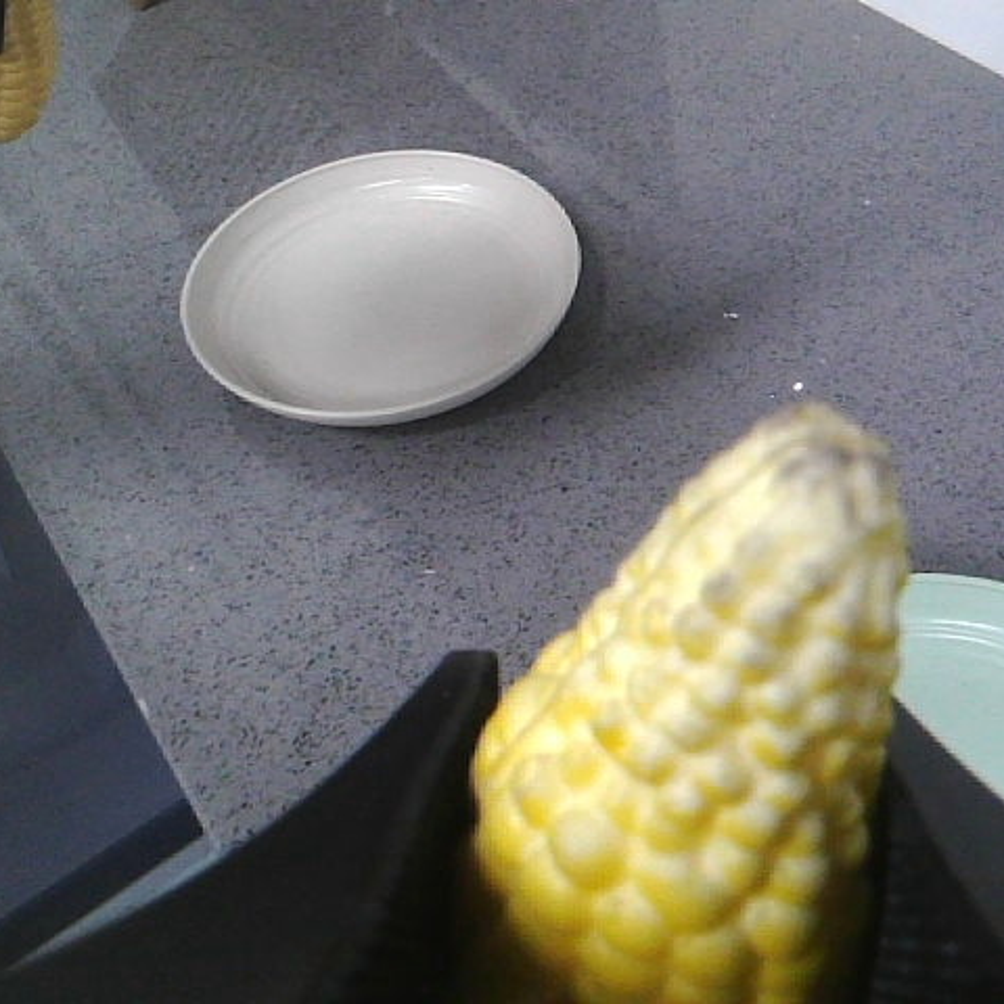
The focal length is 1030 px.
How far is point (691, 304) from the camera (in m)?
0.54
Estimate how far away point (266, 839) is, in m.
0.08
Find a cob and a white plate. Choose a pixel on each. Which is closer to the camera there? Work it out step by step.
Cob: at (678, 768), depth ≈ 7.7 cm
White plate: at (379, 287), depth ≈ 54.2 cm
Compare the depths: 7.7 < 54.2
Closer to the camera: cob
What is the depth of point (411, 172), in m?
0.58
